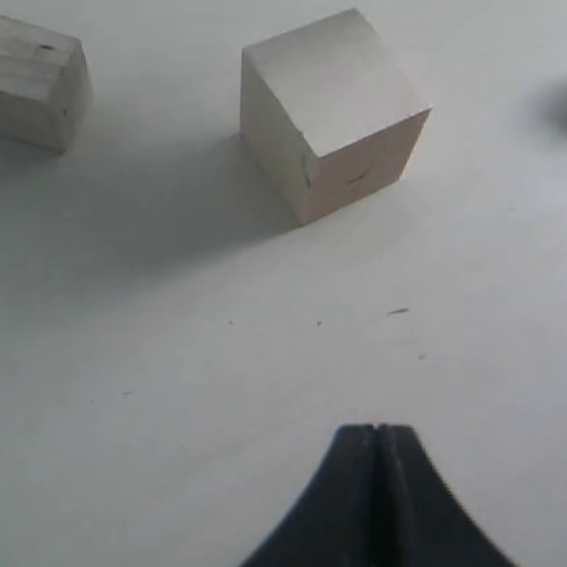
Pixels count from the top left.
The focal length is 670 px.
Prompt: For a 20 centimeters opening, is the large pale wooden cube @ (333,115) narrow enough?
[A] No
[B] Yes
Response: B

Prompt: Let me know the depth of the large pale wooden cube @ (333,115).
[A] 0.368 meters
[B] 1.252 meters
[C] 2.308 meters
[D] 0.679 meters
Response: A

